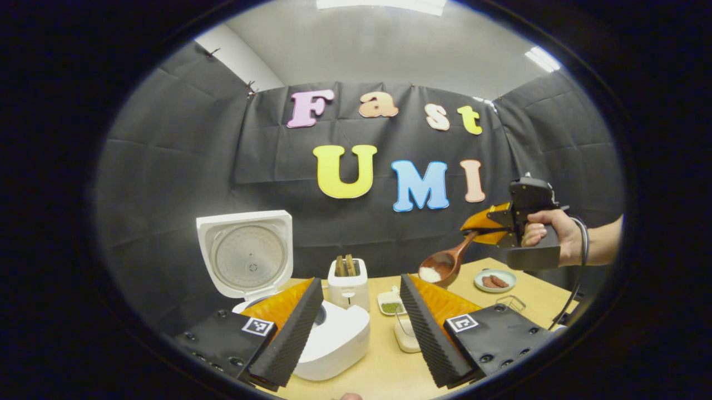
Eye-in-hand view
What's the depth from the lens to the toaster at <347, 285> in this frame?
around 52 centimetres
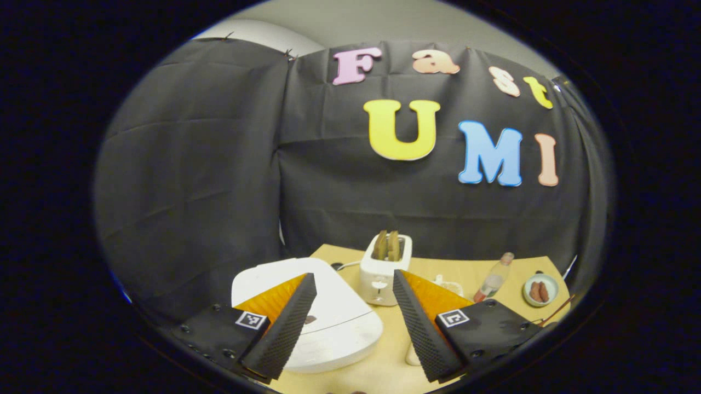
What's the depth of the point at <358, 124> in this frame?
around 65 centimetres
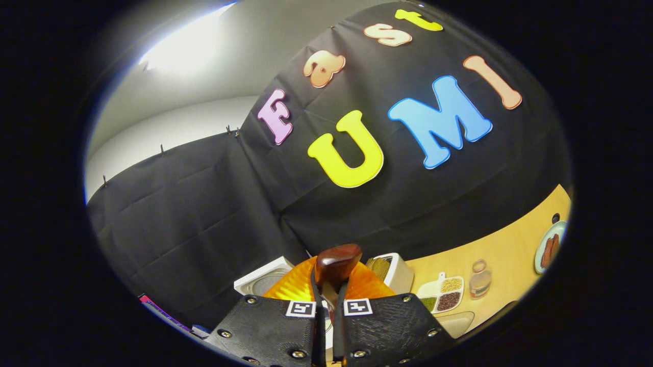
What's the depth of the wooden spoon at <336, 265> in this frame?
around 8 centimetres
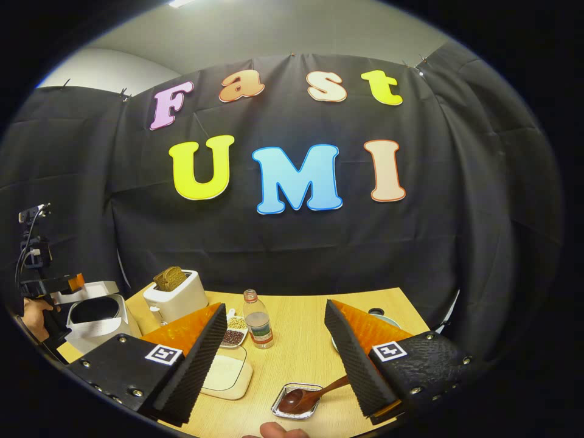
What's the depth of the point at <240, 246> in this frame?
around 74 centimetres
